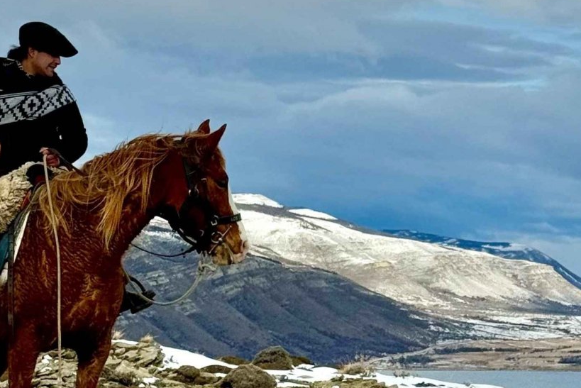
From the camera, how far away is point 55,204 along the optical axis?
36.9 feet

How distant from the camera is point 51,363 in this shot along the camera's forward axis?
798 inches

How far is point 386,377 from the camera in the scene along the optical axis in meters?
26.3

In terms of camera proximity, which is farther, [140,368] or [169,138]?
[140,368]

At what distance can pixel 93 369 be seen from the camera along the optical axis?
37.0 feet

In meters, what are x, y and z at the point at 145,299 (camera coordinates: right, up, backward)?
(-1.53, -1.12, -12.13)

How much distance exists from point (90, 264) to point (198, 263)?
107 centimetres

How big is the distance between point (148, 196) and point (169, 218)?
0.30 metres

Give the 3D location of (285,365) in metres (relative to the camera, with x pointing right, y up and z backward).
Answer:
(-0.12, -3.88, -26.04)

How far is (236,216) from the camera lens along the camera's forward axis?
11.1 m

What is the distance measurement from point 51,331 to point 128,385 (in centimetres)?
959

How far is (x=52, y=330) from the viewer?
36.2ft

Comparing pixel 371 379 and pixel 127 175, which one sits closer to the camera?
pixel 127 175

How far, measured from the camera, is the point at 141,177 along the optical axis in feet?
36.4

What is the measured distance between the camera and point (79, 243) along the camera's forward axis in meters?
11.1

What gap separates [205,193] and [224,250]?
58 cm

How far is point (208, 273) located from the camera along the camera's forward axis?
39.2 ft

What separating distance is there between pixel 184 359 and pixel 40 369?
5567mm

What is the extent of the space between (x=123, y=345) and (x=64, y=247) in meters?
13.5

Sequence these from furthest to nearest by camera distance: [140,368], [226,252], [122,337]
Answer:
1. [122,337]
2. [140,368]
3. [226,252]

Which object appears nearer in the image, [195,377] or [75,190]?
[75,190]

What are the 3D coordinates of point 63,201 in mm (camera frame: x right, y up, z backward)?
(-2237, -71, -11254)

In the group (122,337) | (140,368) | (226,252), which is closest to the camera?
(226,252)
